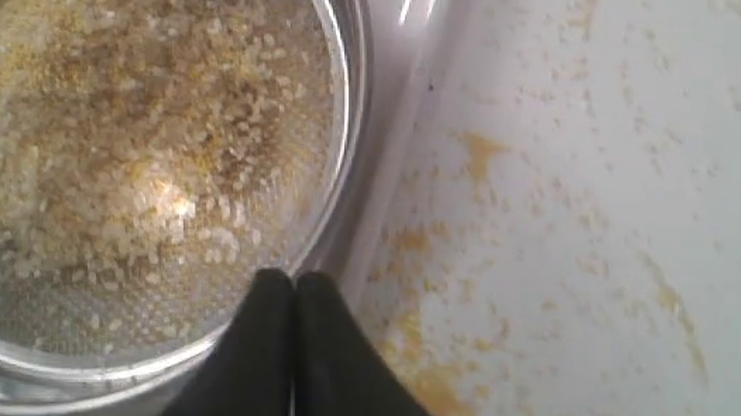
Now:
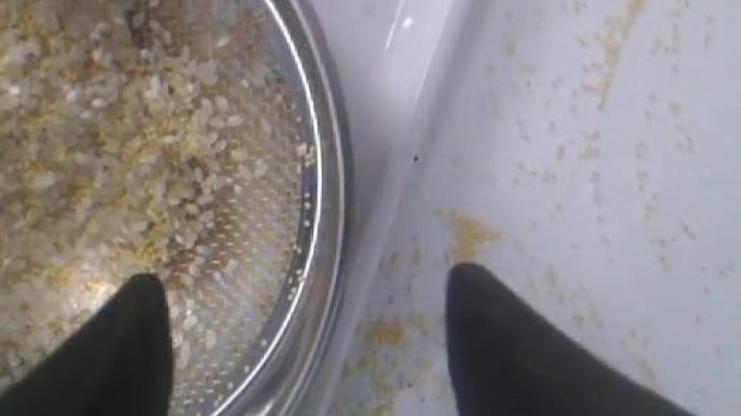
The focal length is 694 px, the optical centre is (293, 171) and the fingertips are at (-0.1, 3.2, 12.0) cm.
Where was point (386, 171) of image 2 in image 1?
[404, 95]
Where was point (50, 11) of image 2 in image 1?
out of view
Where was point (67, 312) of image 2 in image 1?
[137, 207]
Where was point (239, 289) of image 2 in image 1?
[281, 194]
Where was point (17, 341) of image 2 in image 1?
[93, 234]
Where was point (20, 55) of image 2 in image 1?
out of view
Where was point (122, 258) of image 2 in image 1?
[184, 165]
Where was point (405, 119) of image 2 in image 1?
[419, 48]
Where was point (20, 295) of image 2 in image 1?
[101, 184]
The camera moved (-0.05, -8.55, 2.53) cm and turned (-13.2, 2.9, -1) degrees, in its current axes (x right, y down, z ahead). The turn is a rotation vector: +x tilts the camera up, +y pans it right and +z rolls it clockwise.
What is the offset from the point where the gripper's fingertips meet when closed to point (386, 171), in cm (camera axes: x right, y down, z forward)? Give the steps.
Match in image 1: (404, 95)
Lens distortion: small
Without the rotation = (404, 95) rotated by (13.2, -2.9, 1) degrees = (376, -71)
Disparity in y = -71 − 171 = -242 px
Pixels from centre = -71 − 171 = -242 px
Depth = (focal length × move down − pixels from centre × move ahead) / disparity = (694 × (-8.55) − (-242) × 2.53) / (-242) = (-5933.7 − (-612.26)) / (-242) = -5321.44 / (-242) = 22.0 cm
Right of the camera = (x − centre x) × depth / focal length = (386 − 293) × 22.0 / 694 = 2.9 cm
Down from the camera = (y − centre y) × depth / focal length = (171 − 171) × 22.0 / 694 = 0.0 cm
Offset = (right, down, depth) − fingertips = (2.9, 0.0, 22.0) − (-0.1, 3.2, 12.0) = (3.0, -3.2, 10.0) cm
Between the fingers? no
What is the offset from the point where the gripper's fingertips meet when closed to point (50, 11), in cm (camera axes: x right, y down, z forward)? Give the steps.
Match in image 1: out of view, so can't triangulate
Depth ≈ 20.2 cm
Right of the camera = (x − centre x) × depth / focal length = (50 − 293) × 20.2 / 694 = -7.1 cm
Down from the camera = (y − centre y) × depth / focal length = (11 − 171) × 20.2 / 694 = -4.7 cm
Offset = (right, down, depth) − fingertips = (-7.1, -4.7, 20.2) − (-0.1, 3.2, 12.0) = (-7.0, -7.9, 8.2) cm
Between the fingers? no
